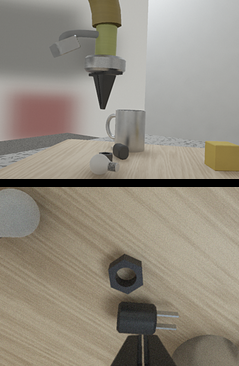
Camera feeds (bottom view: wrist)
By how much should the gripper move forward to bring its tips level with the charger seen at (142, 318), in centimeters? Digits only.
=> 7.0
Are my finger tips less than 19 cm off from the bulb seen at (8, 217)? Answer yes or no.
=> Yes.
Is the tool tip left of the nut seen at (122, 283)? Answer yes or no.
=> No.
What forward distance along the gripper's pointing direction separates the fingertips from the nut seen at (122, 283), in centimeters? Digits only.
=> 8.8
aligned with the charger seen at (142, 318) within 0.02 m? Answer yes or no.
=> No.
